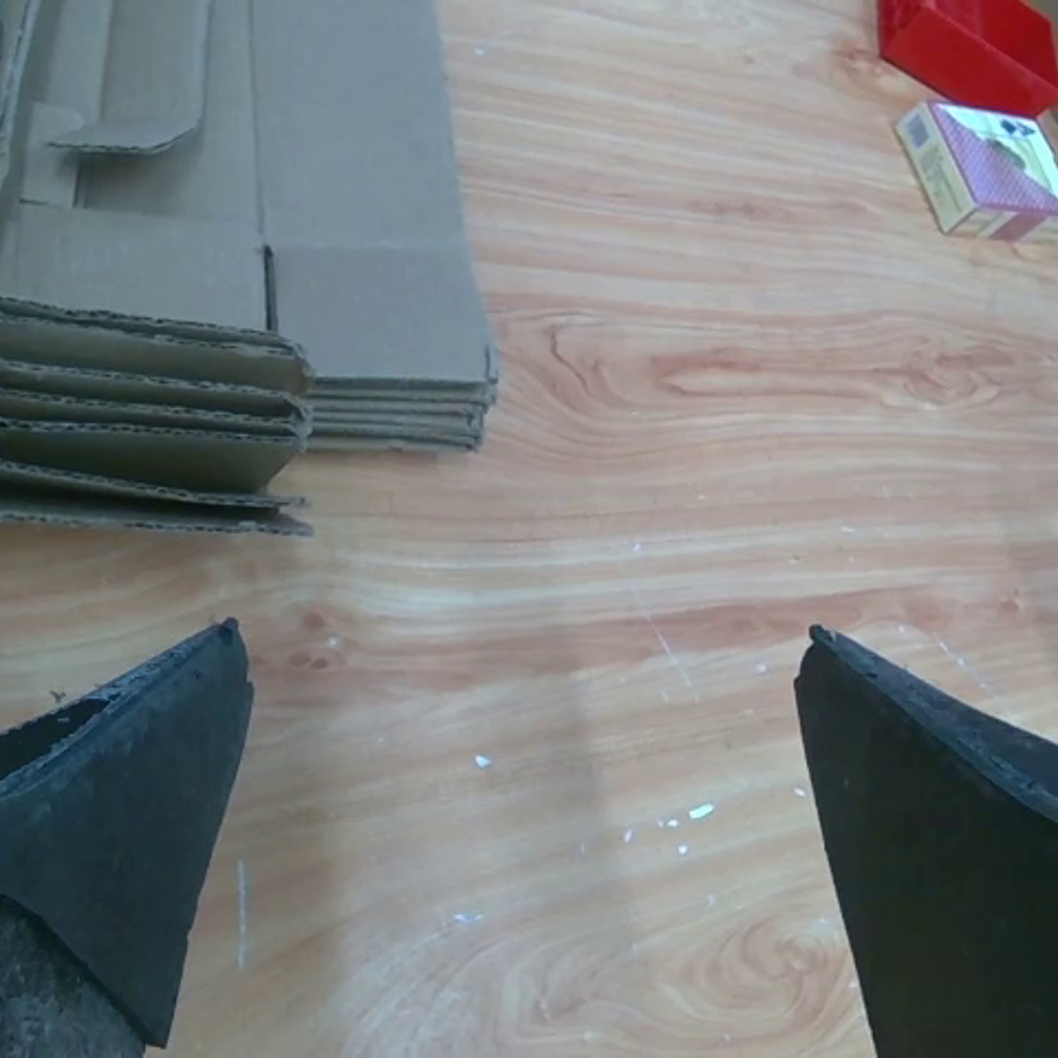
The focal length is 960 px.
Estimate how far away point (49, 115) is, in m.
0.239
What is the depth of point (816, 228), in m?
0.416
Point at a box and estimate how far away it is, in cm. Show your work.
Position in the image: (986, 164)
Opposite edges: (961, 106), (1022, 241)
Apparent span = sqrt((1022 - 961)^2 + (241 - 106)^2) = 148 px
Physical span ≈ 7.4 cm
Depth = focal length * physical span / apparent span = 960 * 7.4 / 148 = 48.0 cm
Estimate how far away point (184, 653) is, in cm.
12.6
